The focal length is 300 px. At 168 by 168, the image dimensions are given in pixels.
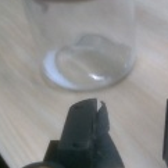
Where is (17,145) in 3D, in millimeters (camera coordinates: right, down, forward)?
(-45, 42, 207)

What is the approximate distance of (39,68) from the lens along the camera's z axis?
0.264 metres

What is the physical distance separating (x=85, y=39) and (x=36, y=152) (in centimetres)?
8.2

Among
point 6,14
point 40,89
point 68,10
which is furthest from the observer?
point 6,14

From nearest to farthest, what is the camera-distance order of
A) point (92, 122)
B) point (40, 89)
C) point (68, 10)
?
point (92, 122) → point (68, 10) → point (40, 89)

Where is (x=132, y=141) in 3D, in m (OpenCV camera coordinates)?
(0.032, 0.038, 0.196)

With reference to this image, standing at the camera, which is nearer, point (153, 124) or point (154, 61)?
point (153, 124)

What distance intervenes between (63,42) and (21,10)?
15.4cm

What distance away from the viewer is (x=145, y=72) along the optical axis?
242 millimetres

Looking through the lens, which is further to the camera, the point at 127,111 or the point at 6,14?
the point at 6,14

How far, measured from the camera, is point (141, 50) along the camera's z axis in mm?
263

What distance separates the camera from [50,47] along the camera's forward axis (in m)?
0.214

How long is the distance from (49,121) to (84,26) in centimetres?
7.2

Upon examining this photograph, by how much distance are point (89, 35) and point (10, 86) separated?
8.8 cm

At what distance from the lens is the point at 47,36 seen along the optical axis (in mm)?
207

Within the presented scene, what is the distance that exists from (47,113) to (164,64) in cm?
10.2

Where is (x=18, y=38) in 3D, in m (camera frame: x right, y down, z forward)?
(-0.063, -0.044, 0.303)

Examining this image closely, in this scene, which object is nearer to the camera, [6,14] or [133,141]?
[133,141]

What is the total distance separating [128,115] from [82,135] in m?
0.135

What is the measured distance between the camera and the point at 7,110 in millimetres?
232

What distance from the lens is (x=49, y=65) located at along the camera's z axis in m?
0.231

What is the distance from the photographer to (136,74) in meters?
0.241

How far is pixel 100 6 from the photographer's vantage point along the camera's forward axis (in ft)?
0.620
